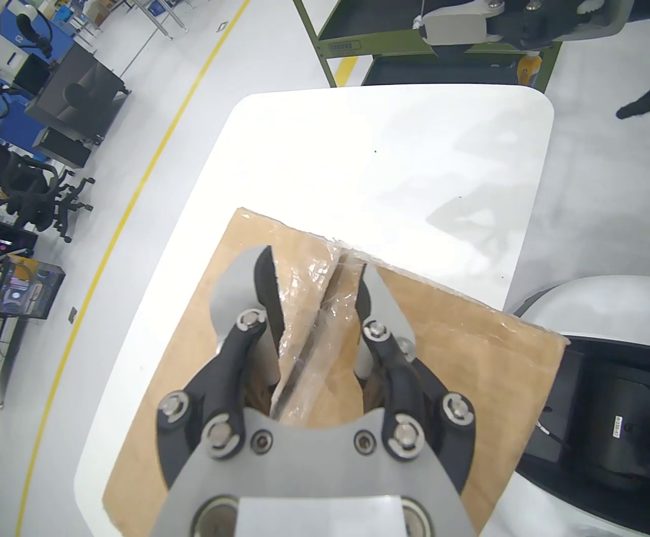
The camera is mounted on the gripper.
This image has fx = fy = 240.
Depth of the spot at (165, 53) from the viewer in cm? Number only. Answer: 264.5
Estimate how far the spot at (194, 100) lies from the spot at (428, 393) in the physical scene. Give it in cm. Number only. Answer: 263.6
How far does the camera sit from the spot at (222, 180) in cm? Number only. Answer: 50.5
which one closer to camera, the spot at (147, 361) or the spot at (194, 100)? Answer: spot at (147, 361)
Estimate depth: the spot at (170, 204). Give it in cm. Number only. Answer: 168.2
